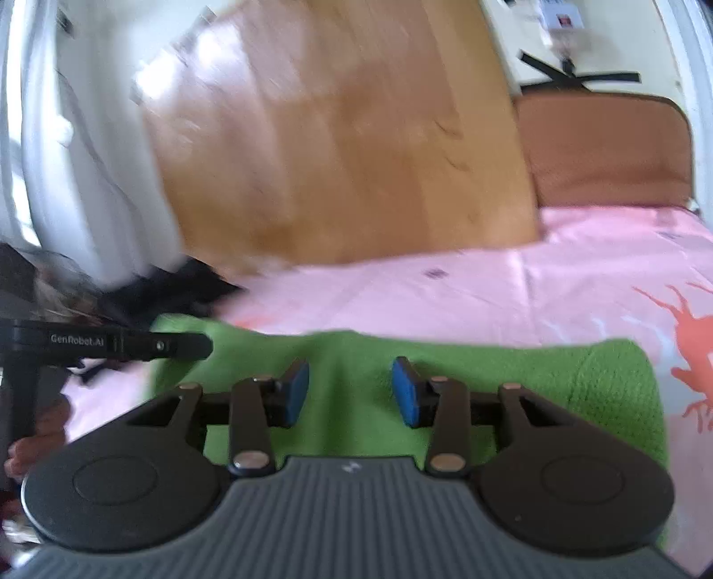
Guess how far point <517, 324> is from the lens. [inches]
15 inches.

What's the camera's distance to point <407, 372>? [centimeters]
12 centimeters.

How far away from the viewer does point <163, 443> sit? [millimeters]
57 millimeters.

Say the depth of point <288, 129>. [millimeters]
627 millimeters.

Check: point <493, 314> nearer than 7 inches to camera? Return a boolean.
False

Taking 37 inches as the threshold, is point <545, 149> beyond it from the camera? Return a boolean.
False

